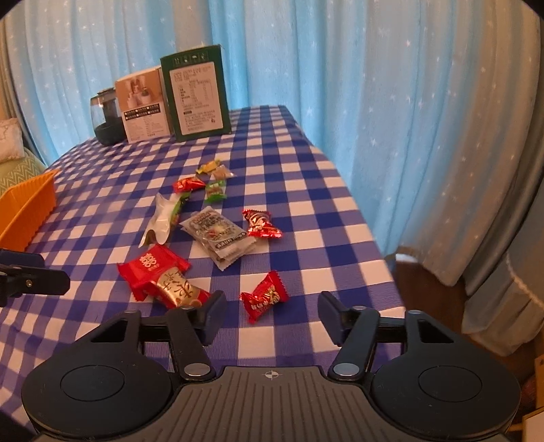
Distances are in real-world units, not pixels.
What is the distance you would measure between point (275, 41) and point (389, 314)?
0.754 m

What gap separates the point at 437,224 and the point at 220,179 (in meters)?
1.017

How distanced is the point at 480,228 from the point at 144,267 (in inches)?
44.92

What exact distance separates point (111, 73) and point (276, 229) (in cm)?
102.4

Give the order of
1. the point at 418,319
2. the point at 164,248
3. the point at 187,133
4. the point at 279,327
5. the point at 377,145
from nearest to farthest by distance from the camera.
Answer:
1. the point at 418,319
2. the point at 279,327
3. the point at 164,248
4. the point at 187,133
5. the point at 377,145

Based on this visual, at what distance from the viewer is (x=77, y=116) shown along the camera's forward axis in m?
0.857

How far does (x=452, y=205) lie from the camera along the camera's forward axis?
2.873 ft

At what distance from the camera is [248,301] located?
0.193 m

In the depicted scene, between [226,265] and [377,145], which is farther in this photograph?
[377,145]

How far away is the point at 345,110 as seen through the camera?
2.380 ft

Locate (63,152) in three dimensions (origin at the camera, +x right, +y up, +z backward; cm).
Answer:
(-120.0, 48.1, -104.2)

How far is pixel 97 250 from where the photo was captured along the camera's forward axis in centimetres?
27.7

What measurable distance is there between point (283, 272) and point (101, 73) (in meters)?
1.121

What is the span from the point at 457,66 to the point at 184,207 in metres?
0.904

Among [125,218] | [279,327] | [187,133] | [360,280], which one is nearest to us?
[279,327]

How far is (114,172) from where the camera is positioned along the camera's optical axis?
1.453 feet

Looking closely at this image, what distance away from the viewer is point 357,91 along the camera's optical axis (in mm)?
673

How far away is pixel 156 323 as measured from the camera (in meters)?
0.082

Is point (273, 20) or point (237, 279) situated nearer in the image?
point (237, 279)

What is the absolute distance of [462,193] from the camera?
81.2 cm

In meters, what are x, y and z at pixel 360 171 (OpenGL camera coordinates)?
(0.319, 0.228, -0.851)

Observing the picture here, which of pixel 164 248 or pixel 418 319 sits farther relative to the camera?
pixel 164 248

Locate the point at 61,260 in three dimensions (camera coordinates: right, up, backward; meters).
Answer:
(-0.293, -0.035, -0.264)
